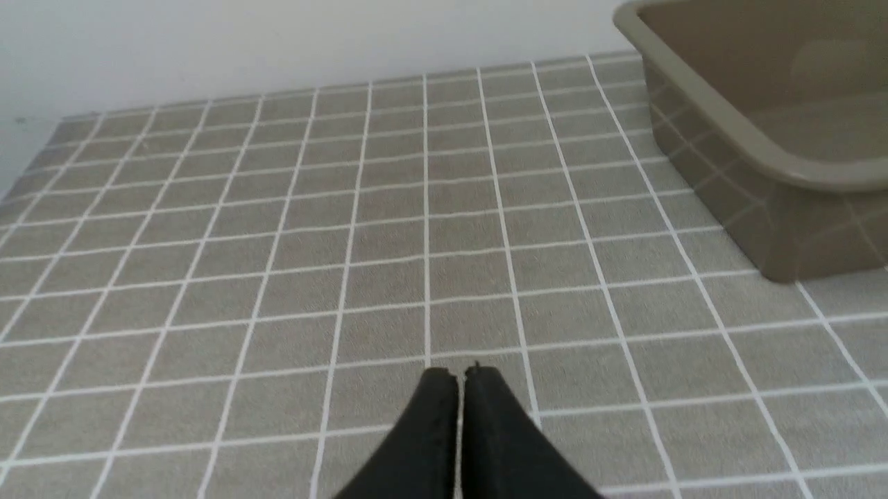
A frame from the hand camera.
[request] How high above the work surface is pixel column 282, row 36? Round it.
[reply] It's 5 cm up.
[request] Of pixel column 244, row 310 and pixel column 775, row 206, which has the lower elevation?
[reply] Pixel column 244, row 310 is lower.
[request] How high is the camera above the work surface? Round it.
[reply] The camera is at 24 cm.
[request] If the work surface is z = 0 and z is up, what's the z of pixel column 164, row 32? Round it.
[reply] It's 6 cm up.
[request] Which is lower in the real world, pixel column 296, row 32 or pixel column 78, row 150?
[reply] It's pixel column 78, row 150.
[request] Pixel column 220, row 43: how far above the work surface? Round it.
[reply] Its height is 5 cm.
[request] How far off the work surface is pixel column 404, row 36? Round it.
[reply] It's 4 cm up.
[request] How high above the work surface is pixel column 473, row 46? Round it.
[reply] Its height is 2 cm.
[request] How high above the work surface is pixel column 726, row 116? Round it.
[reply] Its height is 9 cm.
